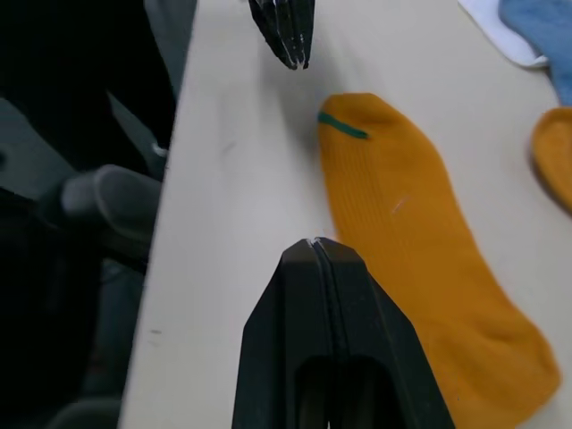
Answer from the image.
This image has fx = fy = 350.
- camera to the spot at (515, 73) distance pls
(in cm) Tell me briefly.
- From where the picture was taken, the spot at (515, 73) is about 27.2 cm away.
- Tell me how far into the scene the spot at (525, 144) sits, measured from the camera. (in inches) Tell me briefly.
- The depth of the spot at (525, 144) is 9.1 in.
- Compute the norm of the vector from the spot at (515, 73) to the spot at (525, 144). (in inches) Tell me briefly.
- The straight-line distance between the spot at (515, 73) and the spot at (525, 144) is 3.1 in.
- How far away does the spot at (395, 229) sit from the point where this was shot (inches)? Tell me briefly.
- Along the camera's viewing axis, the spot at (395, 229) is 7.5 in out.
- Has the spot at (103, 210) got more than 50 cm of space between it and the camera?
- no
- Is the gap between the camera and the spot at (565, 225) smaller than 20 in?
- yes
